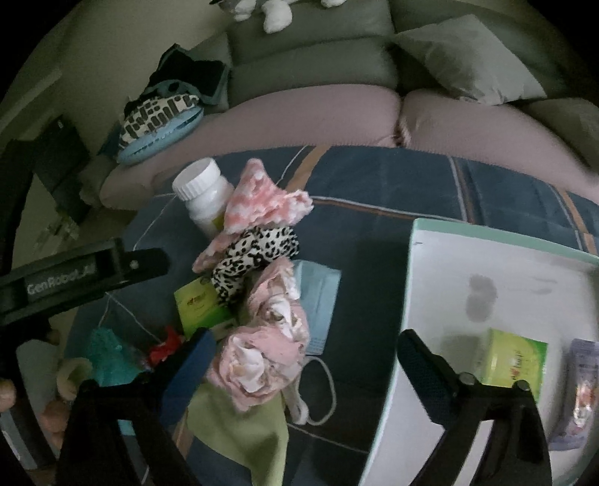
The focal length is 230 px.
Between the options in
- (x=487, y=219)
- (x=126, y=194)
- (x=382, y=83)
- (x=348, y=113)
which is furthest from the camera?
(x=126, y=194)

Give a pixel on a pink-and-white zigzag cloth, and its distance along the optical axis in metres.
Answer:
(262, 200), 0.207 metres

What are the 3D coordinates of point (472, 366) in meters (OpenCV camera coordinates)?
(0.123, 0.074, 0.121)

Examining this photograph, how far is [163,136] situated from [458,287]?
989mm

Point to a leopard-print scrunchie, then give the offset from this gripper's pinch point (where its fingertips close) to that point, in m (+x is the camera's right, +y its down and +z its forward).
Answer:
(255, 251), offset (-0.038, -0.046, 0.045)

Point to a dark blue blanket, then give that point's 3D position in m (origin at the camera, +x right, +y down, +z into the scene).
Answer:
[393, 194], at (0.101, -0.077, 0.235)

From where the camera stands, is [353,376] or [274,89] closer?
[353,376]

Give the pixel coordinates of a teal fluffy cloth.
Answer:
(107, 357)

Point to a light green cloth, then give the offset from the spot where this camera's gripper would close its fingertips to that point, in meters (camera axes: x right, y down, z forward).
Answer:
[243,430], offset (-0.042, 0.077, -0.006)

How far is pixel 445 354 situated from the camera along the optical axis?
133 millimetres

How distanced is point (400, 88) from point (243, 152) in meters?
0.670

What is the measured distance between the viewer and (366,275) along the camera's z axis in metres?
0.189

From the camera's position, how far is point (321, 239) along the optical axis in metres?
0.223

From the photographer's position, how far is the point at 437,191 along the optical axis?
22.4cm

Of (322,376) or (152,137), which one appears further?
(152,137)

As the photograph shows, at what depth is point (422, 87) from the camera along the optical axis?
21.50 inches

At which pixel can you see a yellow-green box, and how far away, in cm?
[198,305], 18.9 cm

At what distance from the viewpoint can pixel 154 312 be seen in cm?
22.1

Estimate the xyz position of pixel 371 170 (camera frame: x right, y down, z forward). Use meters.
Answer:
(0.088, -0.120, 0.269)

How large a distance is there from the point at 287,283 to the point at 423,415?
0.133 m

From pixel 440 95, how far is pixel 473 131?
258mm

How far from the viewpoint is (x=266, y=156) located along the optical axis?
366mm

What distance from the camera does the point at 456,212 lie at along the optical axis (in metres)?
0.200
